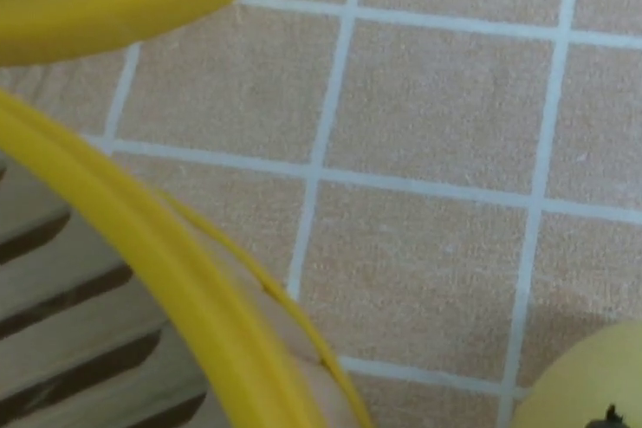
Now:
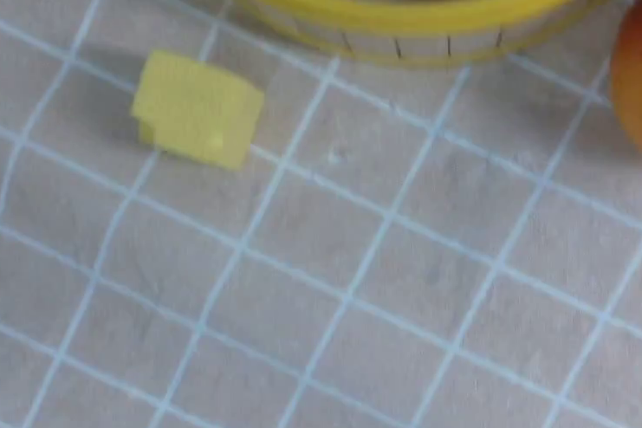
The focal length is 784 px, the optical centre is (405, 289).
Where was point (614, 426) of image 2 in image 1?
out of view
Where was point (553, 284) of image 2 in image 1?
out of view
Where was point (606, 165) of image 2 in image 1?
out of view
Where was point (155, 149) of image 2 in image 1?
out of view
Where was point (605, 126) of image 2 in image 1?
out of view
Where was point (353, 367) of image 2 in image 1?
out of view
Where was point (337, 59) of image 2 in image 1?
out of view
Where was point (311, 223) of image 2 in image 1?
out of view
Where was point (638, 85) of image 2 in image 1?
out of view
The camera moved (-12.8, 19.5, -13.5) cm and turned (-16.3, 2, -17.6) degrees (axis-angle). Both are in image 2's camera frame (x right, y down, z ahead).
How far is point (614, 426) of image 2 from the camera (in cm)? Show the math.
Match in image 1: out of view, so can't triangulate
Depth by eye ≈ 32.7 cm
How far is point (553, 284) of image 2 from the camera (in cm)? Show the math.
Match in image 1: out of view, so can't triangulate
Depth by eye ≈ 32.3 cm
